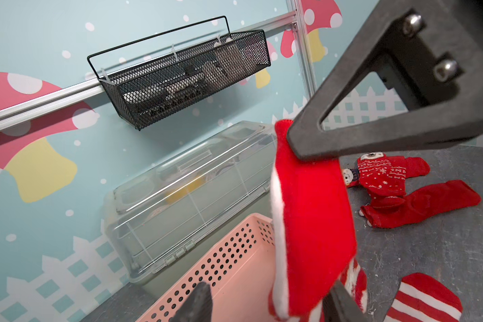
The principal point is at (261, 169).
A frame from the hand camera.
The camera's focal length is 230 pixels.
What translation, in mm, carries the fingertip point onto the red-and-white striped sock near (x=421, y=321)? Express it along the camera axes: x right, y down, z forward. (218, 153, 227)
